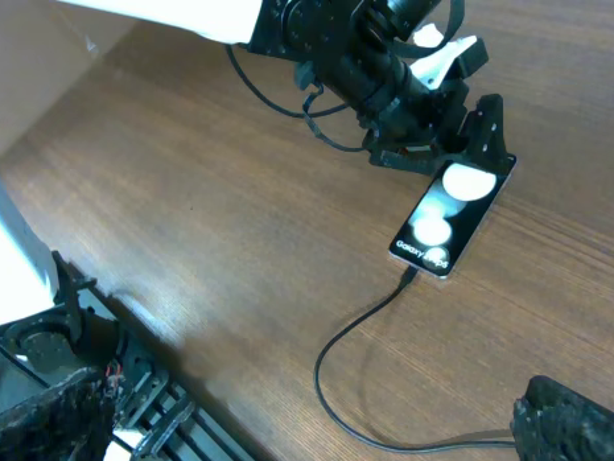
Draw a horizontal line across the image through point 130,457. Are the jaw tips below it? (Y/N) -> N
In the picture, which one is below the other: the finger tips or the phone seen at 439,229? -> the finger tips
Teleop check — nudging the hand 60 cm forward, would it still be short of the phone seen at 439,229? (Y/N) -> N
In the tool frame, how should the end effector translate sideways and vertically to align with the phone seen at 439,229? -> 12.4 cm right, 11.1 cm down
